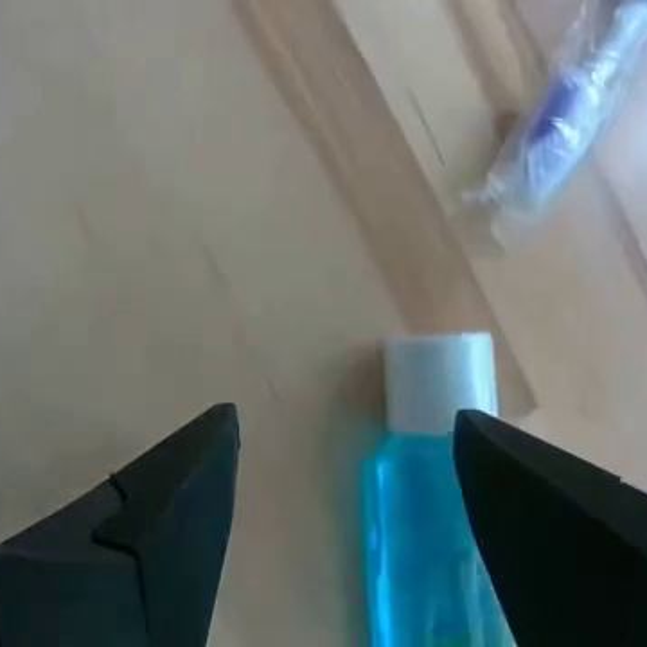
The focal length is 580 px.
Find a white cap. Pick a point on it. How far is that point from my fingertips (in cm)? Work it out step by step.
Where the fingertips would meet: at (348, 430), depth ≈ 11.0 cm
White cap: at (441, 367), depth ≈ 12.6 cm
Forward = object depth - fingertip depth = 12.6 - 11.0 = 1.6 cm
Right of the fingertips ≈ 2.2 cm
Down from the fingertips ≈ -1.1 cm
Distance = sqrt(forward^2 + right^2 + down^2) = sqrt(1.6^2 + 2.2^2 + (-1.1)^2) = 2.9 cm
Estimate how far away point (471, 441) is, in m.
0.098
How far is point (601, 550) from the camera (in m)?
0.064
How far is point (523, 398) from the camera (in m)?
0.143
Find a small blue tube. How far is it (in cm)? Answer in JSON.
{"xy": [421, 513], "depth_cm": 12.3}
